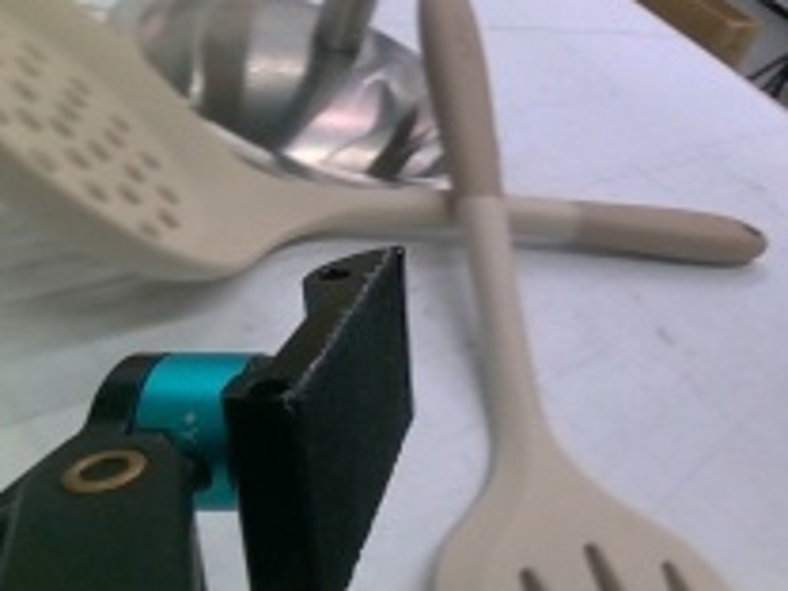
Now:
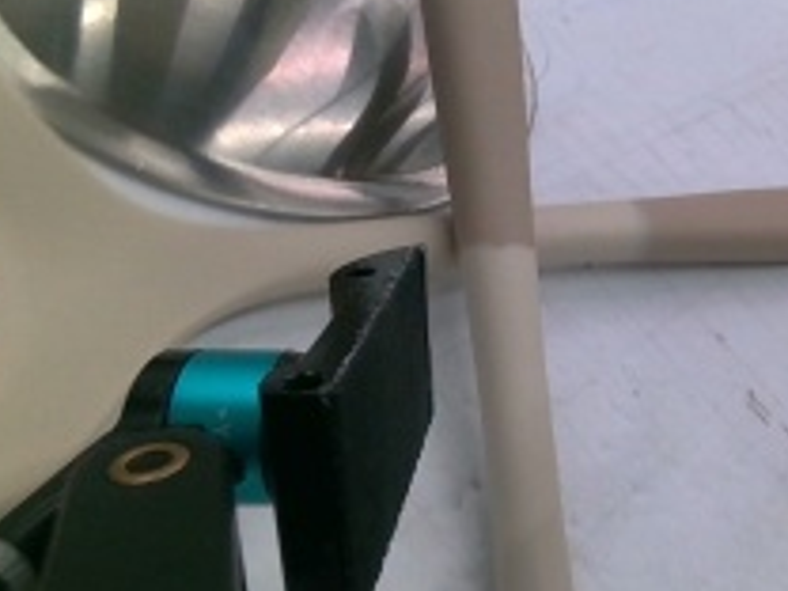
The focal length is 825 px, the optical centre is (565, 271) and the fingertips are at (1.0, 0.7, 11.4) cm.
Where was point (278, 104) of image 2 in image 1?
[331, 130]
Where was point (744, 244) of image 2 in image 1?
[651, 238]
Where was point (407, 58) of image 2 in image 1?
[414, 124]
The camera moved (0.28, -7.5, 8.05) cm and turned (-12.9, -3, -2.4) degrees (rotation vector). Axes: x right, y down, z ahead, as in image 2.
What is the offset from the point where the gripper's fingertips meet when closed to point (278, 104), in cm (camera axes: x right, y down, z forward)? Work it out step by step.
In image 1: (331, 130)
Lens distortion: small
Without the rotation = (331, 130) rotated by (12.9, 3, 2.4) degrees = (373, -79)
Shift in y = -79 − 104 = -183 px
Pixels from centre = -79 − 271 = -350 px
Depth = (focal length × move down − pixels from centre × move ahead) ÷ shift = (825 × (-7.5) − (-350) × 8.05) ÷ (-183) = (-6187.5 − (-2817.5)) ÷ (-183) = -3370 ÷ (-183) = 18.4 cm
Right of the camera = (x − centre x) × depth ÷ focal length = (278 − 565) × 18.4 ÷ 825 = -6.4 cm
Down from the camera = (y − centre y) × depth ÷ focal length = (104 − 271) × 18.4 ÷ 825 = -3.7 cm
From the fingertips = (right, down, depth) − fingertips = (-6.4, -3.7, 18.4) − (1.0, 0.7, 11.4) = (-7.4, -4.4, 7.0) cm
Between the fingers? no
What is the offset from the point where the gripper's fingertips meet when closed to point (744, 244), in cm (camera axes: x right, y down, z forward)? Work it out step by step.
In image 1: (651, 238)
Lens distortion: small
Without the rotation = (651, 238) rotated by (12.9, 3, 2.4) degrees = (704, 51)
Shift in y = 51 − 244 = -193 px
Pixels from centre = 51 − 271 = -220 px
Depth = (focal length × move down − pixels from centre × move ahead) ÷ shift = (825 × (-7.5) − (-220) × 8.05) ÷ (-193) = (-6187.5 − (-1771)) ÷ (-193) = -4416.5 ÷ (-193) = 22.9 cm
Right of the camera = (x − centre x) × depth ÷ focal length = (744 − 565) × 22.9 ÷ 825 = 5.0 cm
Down from the camera = (y − centre y) × depth ÷ focal length = (244 − 271) × 22.9 ÷ 825 = -0.7 cm
From the fingertips = (right, down, depth) − fingertips = (5.0, -0.7, 22.9) − (1.0, 0.7, 11.4) = (4.0, -1.4, 11.5) cm
Between the fingers? no
